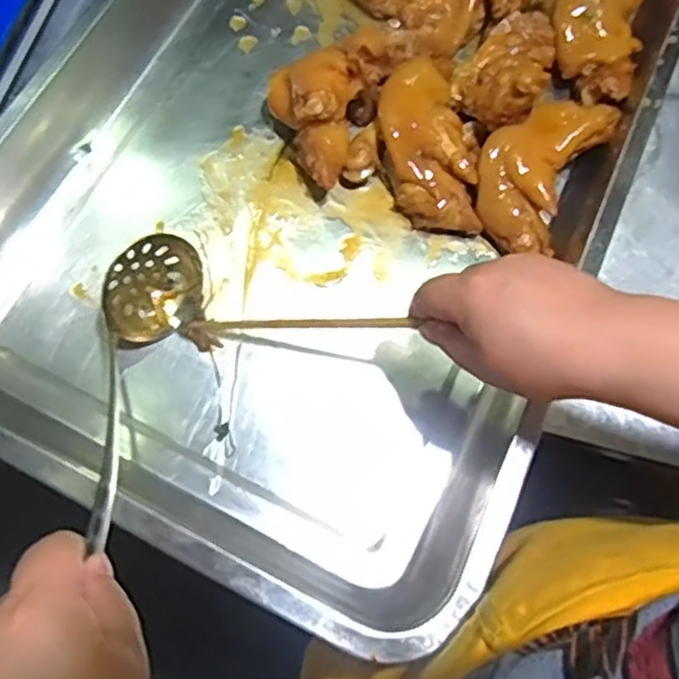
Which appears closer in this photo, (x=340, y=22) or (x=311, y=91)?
(x=311, y=91)

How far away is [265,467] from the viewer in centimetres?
48.1

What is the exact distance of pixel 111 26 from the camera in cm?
53.2

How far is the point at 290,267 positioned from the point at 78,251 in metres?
0.152

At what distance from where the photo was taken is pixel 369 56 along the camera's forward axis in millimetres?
493

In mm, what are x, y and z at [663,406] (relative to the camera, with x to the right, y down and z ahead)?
(140, 26, 331)

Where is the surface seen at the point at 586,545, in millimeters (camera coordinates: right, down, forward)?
(123, 101, 394)

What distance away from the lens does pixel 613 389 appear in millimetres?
337

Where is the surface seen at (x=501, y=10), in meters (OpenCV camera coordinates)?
(0.126, -0.258, 0.550)

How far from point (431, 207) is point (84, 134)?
10.51 inches

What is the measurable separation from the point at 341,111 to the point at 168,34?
17.6 cm

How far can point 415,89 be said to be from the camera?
20.46 inches

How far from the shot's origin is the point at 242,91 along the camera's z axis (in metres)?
0.548

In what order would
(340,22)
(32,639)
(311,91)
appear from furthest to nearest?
(340,22) > (311,91) > (32,639)

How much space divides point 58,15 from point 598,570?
0.546 m

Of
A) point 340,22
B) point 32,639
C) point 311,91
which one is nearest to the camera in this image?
point 32,639

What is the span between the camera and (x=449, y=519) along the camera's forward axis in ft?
1.492

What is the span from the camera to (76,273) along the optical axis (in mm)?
508

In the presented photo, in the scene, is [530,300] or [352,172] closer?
[530,300]

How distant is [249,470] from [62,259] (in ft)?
0.651

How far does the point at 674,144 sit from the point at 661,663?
17.18 inches

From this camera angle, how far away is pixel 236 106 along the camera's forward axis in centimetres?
54.5
